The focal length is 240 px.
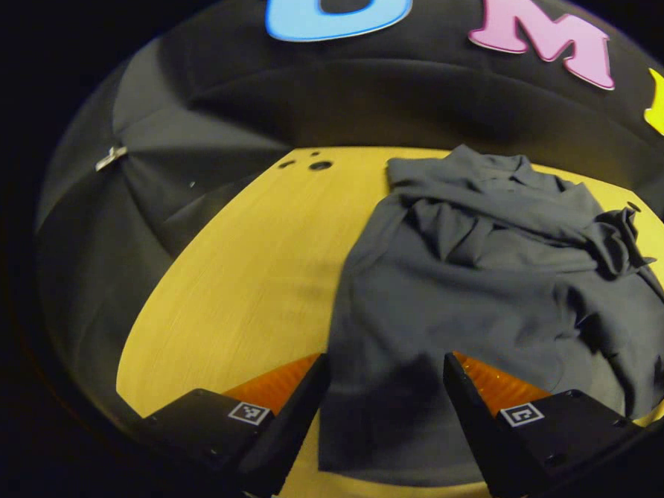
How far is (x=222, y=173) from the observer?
0.603 m

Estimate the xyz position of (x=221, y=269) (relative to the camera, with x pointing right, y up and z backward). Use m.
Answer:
(-0.156, -0.030, -0.307)

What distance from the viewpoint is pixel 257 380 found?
0.345ft

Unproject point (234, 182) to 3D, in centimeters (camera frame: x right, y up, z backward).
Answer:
(-29.4, 21.3, -63.2)

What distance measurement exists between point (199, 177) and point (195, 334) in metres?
0.528

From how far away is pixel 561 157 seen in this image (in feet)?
1.085

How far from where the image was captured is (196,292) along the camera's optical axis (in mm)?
283

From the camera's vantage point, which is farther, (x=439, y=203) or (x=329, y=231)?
(x=329, y=231)

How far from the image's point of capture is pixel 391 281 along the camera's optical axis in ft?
0.750

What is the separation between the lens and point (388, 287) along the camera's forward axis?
224 millimetres

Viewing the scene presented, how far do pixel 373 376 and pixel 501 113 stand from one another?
560 millimetres

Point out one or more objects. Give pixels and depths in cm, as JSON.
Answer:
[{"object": "dark grey garment", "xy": [479, 292], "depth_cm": 18.7}, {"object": "yellow wooden table", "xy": [248, 277], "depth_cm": 28.6}]

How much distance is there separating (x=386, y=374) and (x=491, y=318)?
109mm

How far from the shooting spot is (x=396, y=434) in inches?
4.84

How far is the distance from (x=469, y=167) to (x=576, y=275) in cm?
30.8

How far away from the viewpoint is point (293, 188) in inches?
17.20

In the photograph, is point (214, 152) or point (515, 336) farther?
point (214, 152)

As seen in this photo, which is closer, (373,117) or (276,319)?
(276,319)
